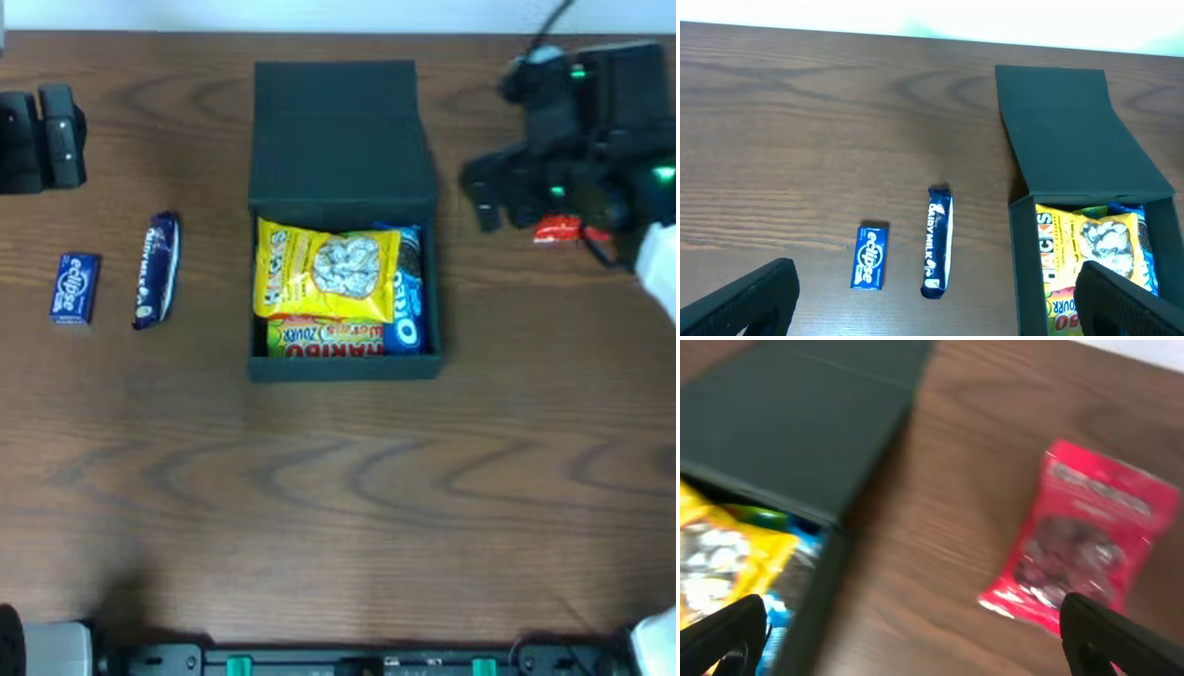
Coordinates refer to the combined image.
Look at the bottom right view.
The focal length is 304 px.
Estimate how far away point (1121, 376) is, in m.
0.32
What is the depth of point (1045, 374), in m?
0.32
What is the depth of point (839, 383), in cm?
30.9
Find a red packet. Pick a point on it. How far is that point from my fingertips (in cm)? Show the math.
Where the fingertips would meet: at (907, 617), depth: about 9.5 cm
Red packet: at (1084, 542), depth: about 25.0 cm
Forward = object depth - fingertip depth = 25.0 - 9.5 = 15.5 cm
Right of the fingertips: about 14.6 cm
Down from the fingertips: about -0.5 cm
Straight-line distance = sqrt(forward^2 + right^2 + down^2) = sqrt(15.5^2 + 14.6^2 + (-0.5)^2) = 21.3 cm
